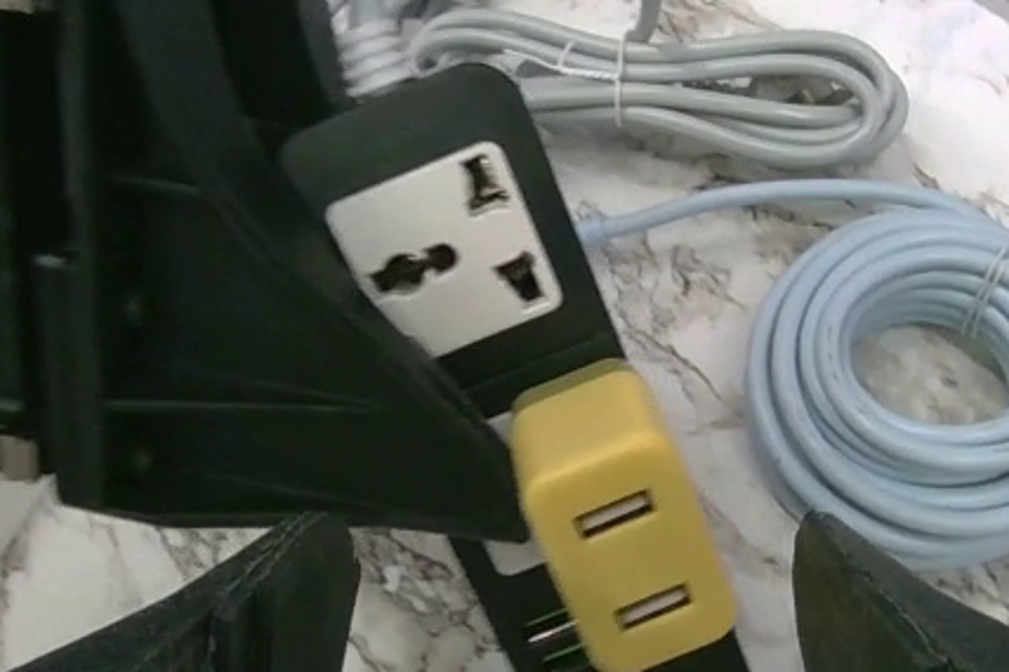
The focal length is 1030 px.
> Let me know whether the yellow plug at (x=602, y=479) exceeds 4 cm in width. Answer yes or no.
No.
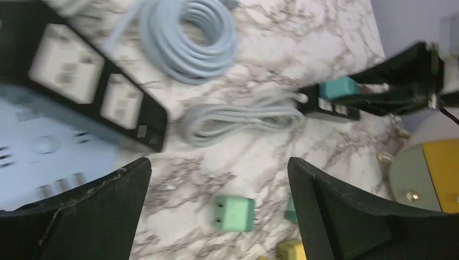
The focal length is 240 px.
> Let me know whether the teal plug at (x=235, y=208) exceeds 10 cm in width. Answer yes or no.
No.
